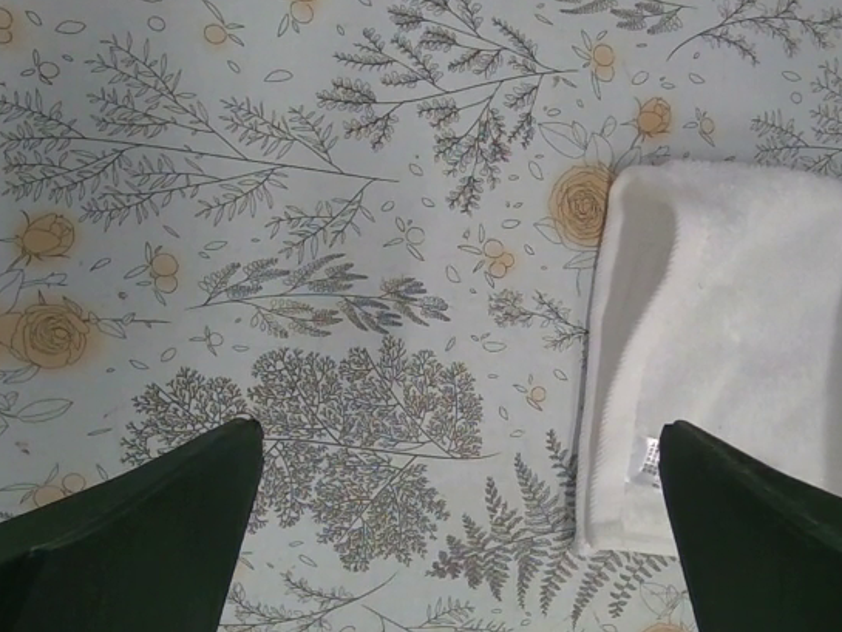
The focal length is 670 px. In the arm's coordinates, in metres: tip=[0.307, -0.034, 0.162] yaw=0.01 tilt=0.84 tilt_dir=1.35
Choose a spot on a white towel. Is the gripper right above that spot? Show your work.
White towel: at (771, 323)
Spot straight below the gripper: (379, 368)
Error right in the image ≈ 0.201 m
Error up in the image ≈ 0.019 m
Image right, in the arm's axes = (cos(yaw), sin(yaw)) = (cos(0.01), sin(0.01)) = (1.000, 0.010)
Image up, in the arm's axes = (-sin(yaw), cos(yaw)) = (-0.010, 1.000)
Move = error right × image right + error up × image up = 0.201 × (1.000, 0.010) + 0.019 × (-0.010, 1.000) = (0.201, 0.021) m
Goal = tip + move = (0.307, -0.034) + (0.201, 0.021) = (0.508, -0.013) m
Distance to move = √(0.201² + 0.021²) = 0.202 m
Lined up (within 0.02 m)? 0.202 ≥ 0.02, so no
